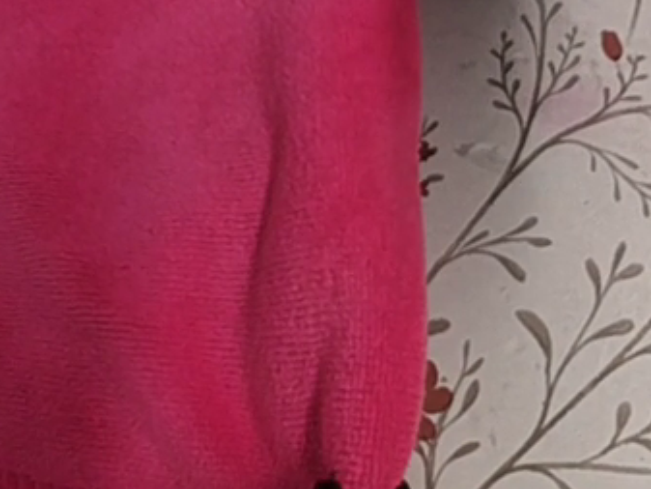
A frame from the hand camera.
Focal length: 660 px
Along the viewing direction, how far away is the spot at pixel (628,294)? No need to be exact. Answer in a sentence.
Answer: I'd say 13 cm.
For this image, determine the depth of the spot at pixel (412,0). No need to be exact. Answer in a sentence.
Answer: It's roughly 13 cm from the lens.
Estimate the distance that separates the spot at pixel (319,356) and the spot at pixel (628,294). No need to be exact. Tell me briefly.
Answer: 7 cm or so.
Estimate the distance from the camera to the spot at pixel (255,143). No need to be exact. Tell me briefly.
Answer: Roughly 12 cm from the viewpoint.
